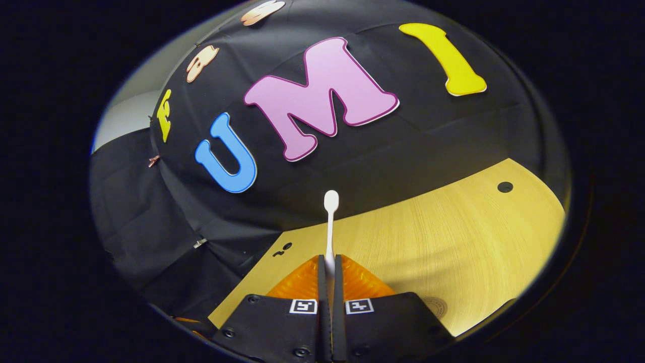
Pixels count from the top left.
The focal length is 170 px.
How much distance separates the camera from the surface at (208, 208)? around 772 millimeters
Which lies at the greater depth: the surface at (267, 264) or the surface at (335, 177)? the surface at (267, 264)
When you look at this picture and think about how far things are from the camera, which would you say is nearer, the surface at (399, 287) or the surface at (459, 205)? the surface at (399, 287)
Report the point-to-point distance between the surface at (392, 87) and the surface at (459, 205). around 392 millimeters
